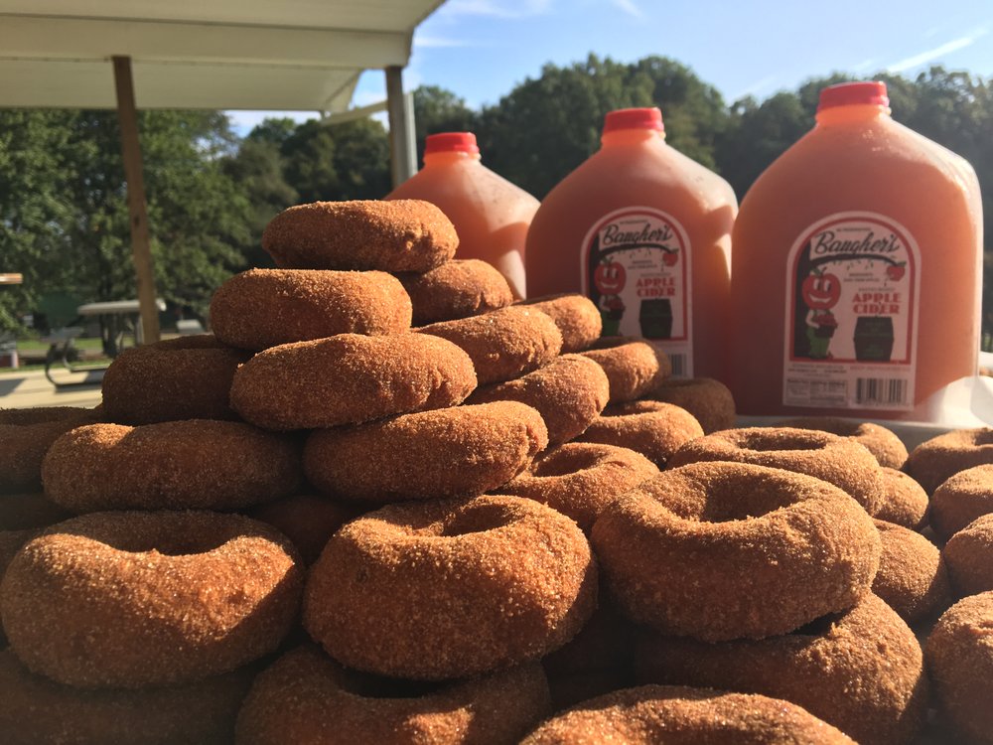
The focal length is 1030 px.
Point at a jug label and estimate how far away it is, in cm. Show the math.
Location: (852, 314)
Edge pixels: (844, 407), (860, 213)
Span in pixels = √((860 - 844)² + (407 - 213)²) = 195 px
Real span ≈ 12.2 cm
Depth = focal length · real span / span in pixels = 1030 · 12.2 / 195 = 64.4 cm
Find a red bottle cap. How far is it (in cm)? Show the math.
Location: (854, 94)
Edge pixels: (820, 97), (885, 92)
Span in pixels = √((885 - 820)² + (97 - 92)²) = 65 px
Real span ≈ 4.2 cm
Depth = focal length · real span / span in pixels = 1030 · 4.2 / 65 = 66.6 cm
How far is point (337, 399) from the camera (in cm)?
45.4
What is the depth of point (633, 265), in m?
0.70
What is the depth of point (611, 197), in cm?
71.1
